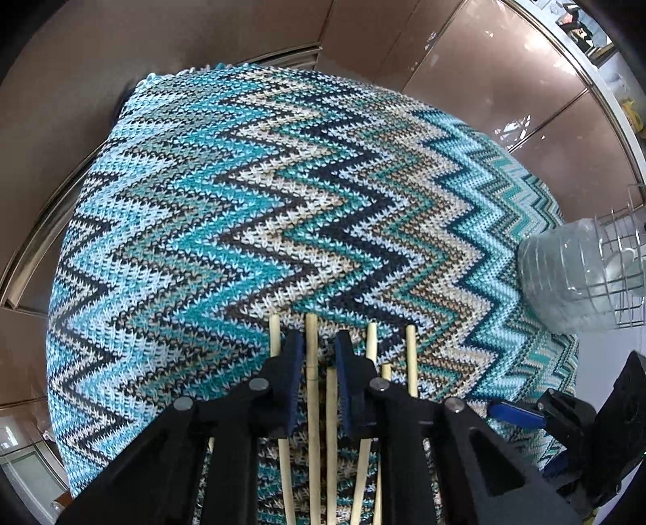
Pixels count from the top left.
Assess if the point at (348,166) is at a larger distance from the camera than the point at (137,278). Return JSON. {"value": true}
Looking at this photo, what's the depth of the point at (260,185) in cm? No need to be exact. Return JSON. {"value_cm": 14}
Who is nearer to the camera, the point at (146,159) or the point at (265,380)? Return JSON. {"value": "point at (265,380)"}
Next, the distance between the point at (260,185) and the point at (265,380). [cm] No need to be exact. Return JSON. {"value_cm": 11}
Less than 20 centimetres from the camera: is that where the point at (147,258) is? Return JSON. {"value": true}
